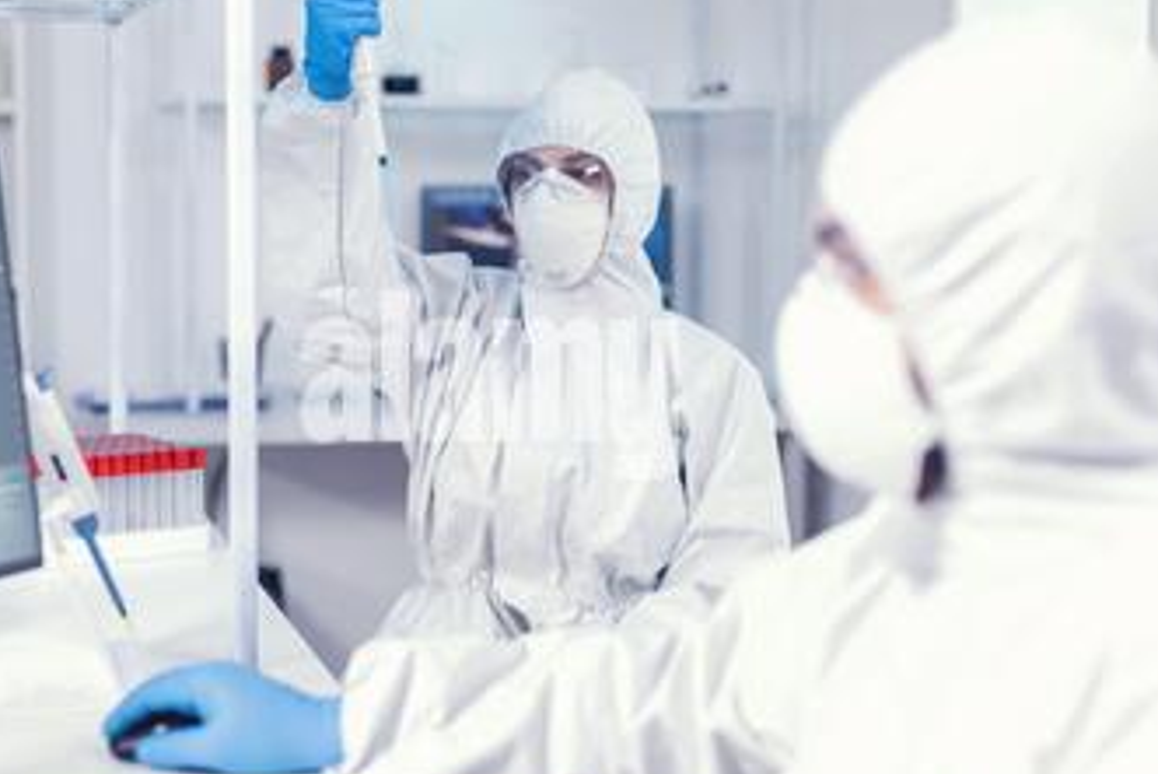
[request] The pipette at <68, 478> or the blue latex glove at <236, 723>, farther from camera?
[reply] Probably the pipette.
[request] With the spot at pixel <1075, 544> as zero, what's the depth of the spot at pixel <610, 649>?
[reply] The gap is 0.34 m.
[request] Camera-to-spot at pixel <530, 688> range?
[reply] Roughly 2.30 m.
[request] does the camera sit more than 1 m from the spot at pixel <988, 646>
True or false?
[reply] True.
[request] How far away from the viewer does the white face mask at <851, 390> sit?
[reply] It's about 2.03 m away.
[request] The blue latex glove at <236, 723> is how far from the white face mask at <851, 390>?
[reply] Somewhere around 0.57 m.
[request] Could you tell me how far apart the spot at pixel <988, 646> and the spot at pixel <1075, 544> really are?
[reply] 0.08 m or so.
[request] Please give distance of the pipette at <68, 478> from the spot at pixel <530, 688>.
[reply] Roughly 0.73 m.
